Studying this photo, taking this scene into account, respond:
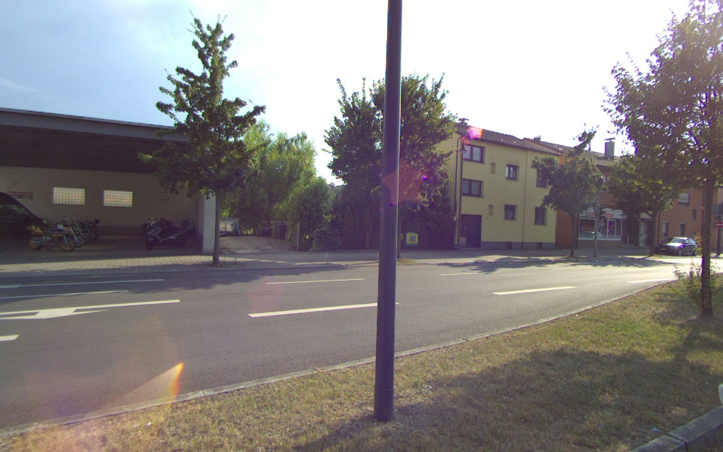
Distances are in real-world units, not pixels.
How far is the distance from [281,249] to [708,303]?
51.3 ft

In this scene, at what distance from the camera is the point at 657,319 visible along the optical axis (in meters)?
6.17

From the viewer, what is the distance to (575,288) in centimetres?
1000

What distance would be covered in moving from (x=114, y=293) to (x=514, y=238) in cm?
2645

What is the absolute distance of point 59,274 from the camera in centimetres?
1055

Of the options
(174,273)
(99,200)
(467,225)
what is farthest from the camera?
(99,200)

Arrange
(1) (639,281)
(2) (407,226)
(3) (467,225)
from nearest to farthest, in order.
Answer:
(1) (639,281), (2) (407,226), (3) (467,225)

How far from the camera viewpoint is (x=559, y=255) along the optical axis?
2294 cm

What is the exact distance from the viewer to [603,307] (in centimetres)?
710

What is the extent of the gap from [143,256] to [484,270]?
12.6m

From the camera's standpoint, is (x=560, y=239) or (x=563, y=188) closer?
(x=563, y=188)

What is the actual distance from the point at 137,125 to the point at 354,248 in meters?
11.5

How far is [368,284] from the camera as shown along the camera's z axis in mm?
9984

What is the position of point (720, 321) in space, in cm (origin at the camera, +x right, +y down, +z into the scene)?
(549, 140, 612)

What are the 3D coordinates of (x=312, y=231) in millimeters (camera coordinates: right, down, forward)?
(-2923, 285, 23461)

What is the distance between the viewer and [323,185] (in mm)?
25998

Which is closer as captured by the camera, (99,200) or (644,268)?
(644,268)

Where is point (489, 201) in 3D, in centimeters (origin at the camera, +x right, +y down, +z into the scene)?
(875, -163, 2726)

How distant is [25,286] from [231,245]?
32.6 ft

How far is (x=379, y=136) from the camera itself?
106 inches

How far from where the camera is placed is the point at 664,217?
133 ft

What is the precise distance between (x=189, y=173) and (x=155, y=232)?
256 inches

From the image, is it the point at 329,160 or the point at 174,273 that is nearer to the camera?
the point at 174,273
